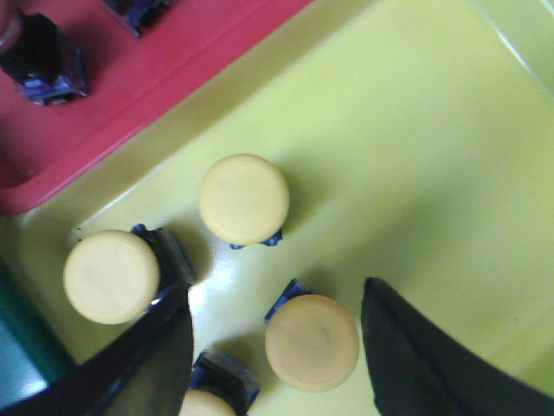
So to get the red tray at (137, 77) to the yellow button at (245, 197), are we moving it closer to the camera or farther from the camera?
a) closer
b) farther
a)
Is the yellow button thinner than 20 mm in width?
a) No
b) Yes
a)
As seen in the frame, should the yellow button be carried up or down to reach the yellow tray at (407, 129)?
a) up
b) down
a)
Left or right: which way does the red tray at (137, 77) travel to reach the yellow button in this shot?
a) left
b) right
b)
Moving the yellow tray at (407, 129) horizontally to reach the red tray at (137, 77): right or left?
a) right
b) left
b)
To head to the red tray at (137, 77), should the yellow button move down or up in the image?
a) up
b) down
a)
